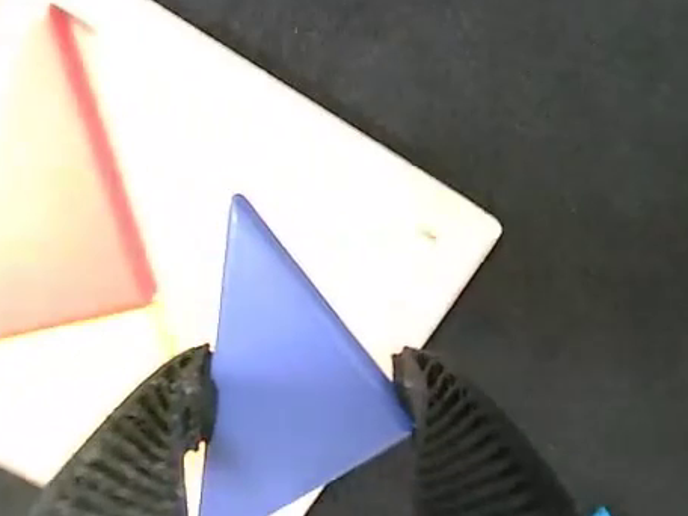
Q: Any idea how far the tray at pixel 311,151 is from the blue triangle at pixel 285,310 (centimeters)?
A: About 5.2 centimeters apart.
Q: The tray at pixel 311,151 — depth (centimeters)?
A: Maybe 16.3 centimeters.
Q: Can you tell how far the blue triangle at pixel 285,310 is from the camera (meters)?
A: Its depth is about 0.125 meters.
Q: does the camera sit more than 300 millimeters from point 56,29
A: no
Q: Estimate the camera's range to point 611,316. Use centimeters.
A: It's 17.9 centimeters away.
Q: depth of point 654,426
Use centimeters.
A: 18.9 centimeters.
